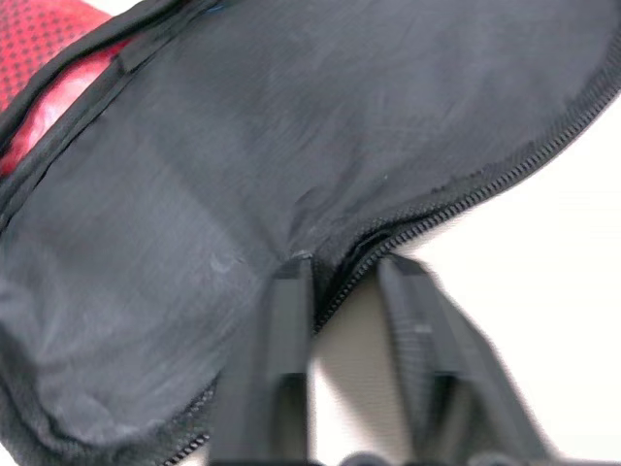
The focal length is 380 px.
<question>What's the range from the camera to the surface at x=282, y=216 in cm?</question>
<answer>Depth: 11.4cm.</answer>
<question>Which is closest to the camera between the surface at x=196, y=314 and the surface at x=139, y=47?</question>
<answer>The surface at x=196, y=314 is closer.</answer>
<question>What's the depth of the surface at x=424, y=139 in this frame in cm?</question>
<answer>About 11.0cm from the camera.</answer>
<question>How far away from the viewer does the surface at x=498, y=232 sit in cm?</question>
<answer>9.8cm from the camera.</answer>
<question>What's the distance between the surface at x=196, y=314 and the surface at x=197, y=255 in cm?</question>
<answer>I get 1.8cm.</answer>
